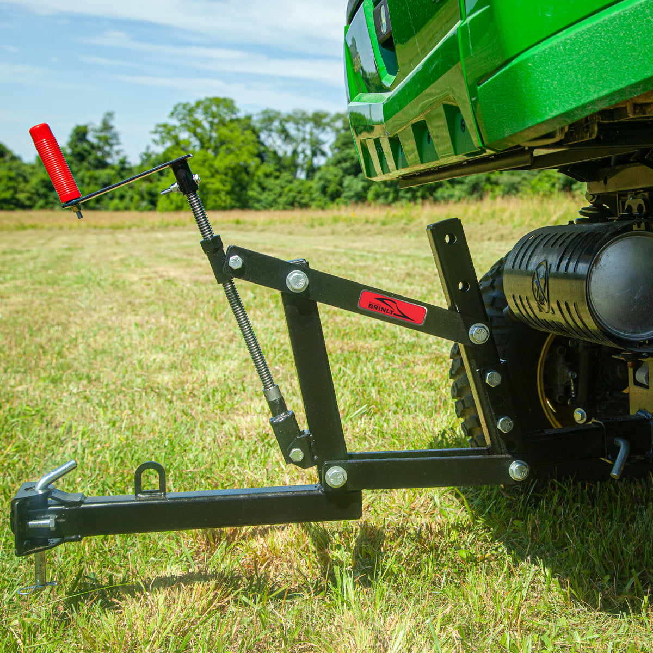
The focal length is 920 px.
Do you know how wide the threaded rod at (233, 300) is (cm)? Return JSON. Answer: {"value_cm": 1.7}
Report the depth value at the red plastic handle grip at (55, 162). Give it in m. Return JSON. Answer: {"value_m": 1.322}
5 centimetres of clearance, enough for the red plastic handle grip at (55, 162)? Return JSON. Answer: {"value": true}
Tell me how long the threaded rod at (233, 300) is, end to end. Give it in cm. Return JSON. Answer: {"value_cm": 31.5}
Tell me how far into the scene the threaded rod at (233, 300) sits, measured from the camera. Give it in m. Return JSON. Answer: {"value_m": 1.366}
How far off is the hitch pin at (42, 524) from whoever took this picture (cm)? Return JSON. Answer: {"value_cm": 131.2}
